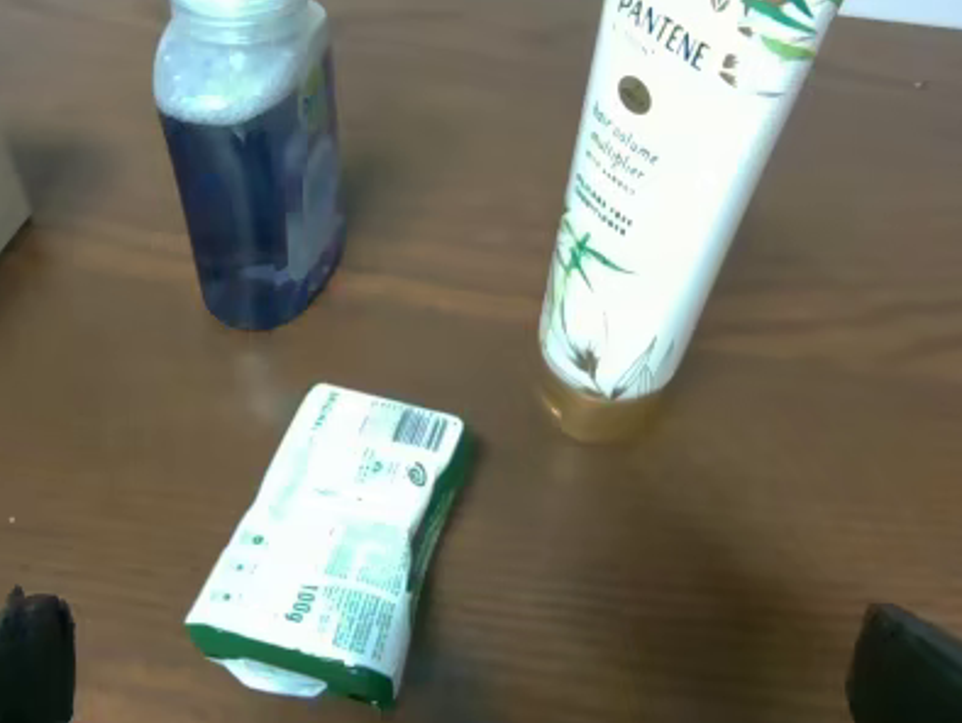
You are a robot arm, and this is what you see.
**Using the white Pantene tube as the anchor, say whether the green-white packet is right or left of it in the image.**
left

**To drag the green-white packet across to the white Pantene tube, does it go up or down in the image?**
up

